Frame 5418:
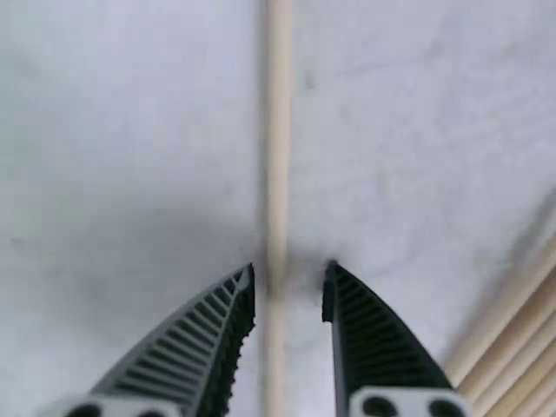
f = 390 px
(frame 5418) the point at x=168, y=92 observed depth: 117 mm.
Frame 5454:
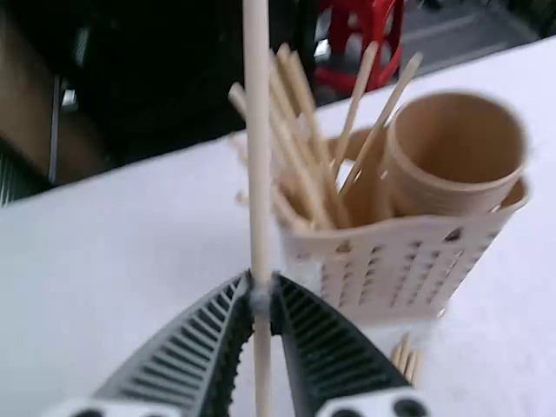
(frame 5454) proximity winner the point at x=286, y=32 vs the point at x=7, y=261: The point at x=7, y=261.
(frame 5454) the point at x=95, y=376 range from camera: 343 mm.
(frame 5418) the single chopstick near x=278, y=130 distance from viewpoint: 120 mm.
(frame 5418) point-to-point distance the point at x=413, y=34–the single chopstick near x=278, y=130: 46 mm.
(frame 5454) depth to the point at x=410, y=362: 312 mm.
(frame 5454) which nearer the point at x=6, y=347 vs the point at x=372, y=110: The point at x=6, y=347.
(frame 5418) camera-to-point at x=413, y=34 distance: 110 mm.
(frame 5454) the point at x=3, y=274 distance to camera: 411 mm.
